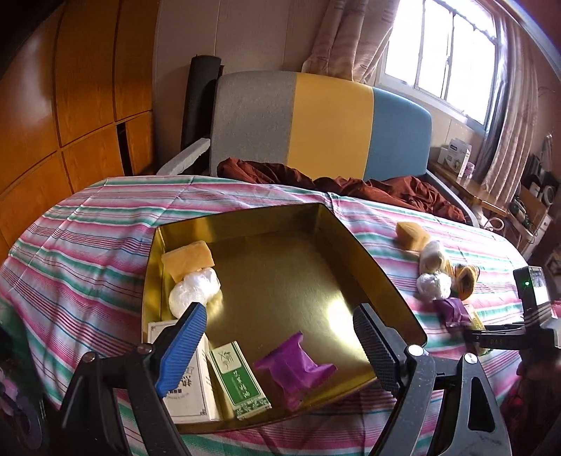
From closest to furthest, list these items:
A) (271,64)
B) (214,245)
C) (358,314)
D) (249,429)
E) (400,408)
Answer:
(400,408) < (358,314) < (249,429) < (214,245) < (271,64)

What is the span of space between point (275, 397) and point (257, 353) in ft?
0.186

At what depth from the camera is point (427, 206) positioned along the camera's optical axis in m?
0.663

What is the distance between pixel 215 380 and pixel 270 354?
58 mm

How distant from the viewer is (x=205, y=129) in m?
0.947

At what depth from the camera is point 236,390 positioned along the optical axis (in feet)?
0.494

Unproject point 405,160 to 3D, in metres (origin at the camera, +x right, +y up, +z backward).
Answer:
(0.646, 0.432, -0.899)

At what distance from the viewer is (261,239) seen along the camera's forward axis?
354 mm

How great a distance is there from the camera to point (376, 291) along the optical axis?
261mm

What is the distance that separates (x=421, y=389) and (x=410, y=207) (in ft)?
1.963

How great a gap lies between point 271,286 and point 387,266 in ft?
0.651

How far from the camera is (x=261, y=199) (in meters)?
0.456

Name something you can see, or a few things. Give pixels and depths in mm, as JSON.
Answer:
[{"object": "white box", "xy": [191, 389], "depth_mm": 130}, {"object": "gold tin", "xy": [280, 269], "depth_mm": 310}, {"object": "yellow block", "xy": [187, 261], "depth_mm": 247}, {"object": "purple packet", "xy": [292, 368], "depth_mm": 163}, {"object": "green box", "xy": [240, 378], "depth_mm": 159}, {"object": "headboard", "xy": [329, 122], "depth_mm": 846}]

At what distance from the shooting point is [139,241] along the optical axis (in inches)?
13.08

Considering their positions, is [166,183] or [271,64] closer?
[166,183]

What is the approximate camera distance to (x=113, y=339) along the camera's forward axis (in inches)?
7.62

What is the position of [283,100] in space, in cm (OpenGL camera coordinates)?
(2.1, 65.3, -81.4)

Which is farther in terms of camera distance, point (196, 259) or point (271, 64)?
point (271, 64)
